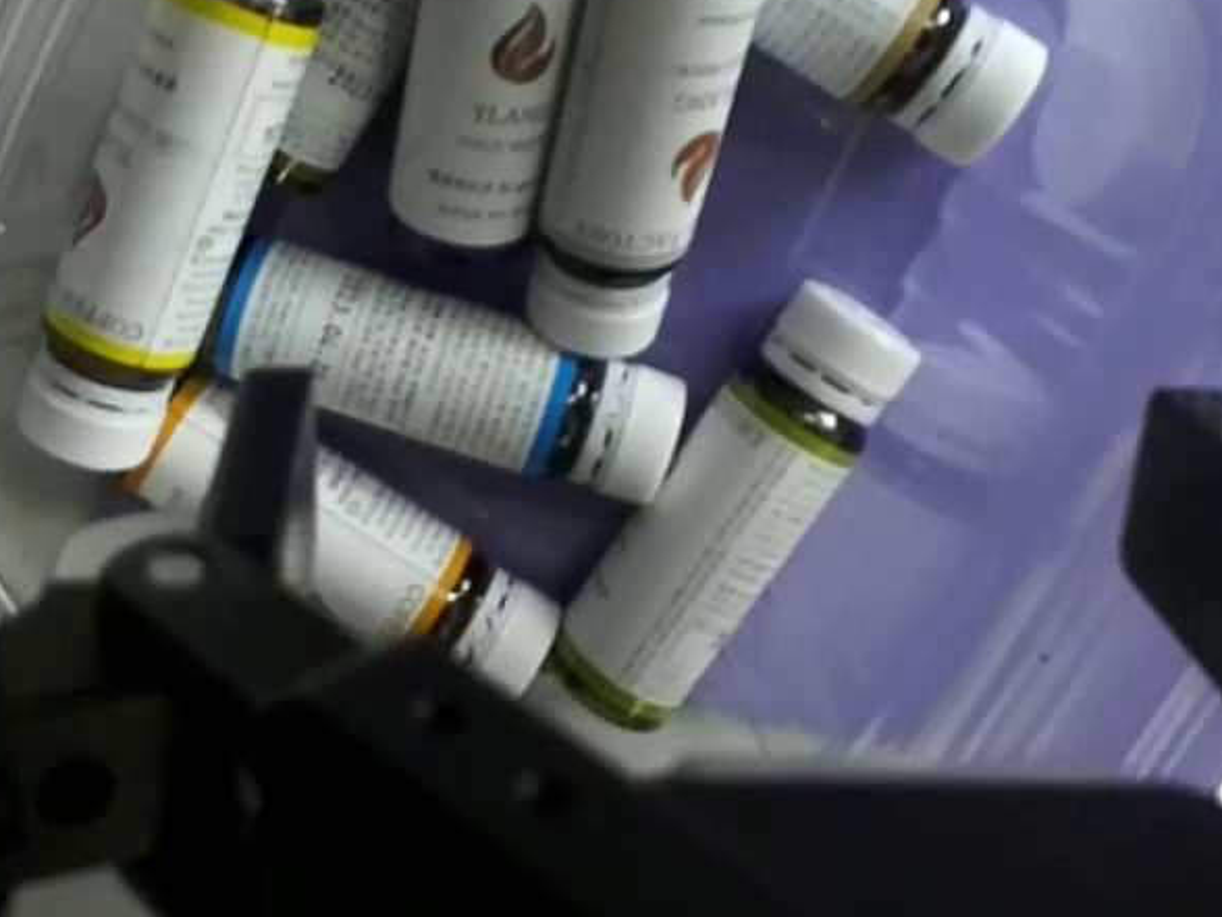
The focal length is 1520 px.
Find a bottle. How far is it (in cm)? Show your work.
Position in the image: (701, 549)
Endpoints: (586, 704), (871, 313)
Apparent size = sqrt((871 - 586)^2 + (704 - 313)^2) = 484 px
Actual size: about 7.9 cm
Depth = focal length * actual size / apparent size = 1520 * 7.9 / 484 = 24.8 cm
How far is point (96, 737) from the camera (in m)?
0.113
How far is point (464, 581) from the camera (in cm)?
25.4
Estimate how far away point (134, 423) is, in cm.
23.4
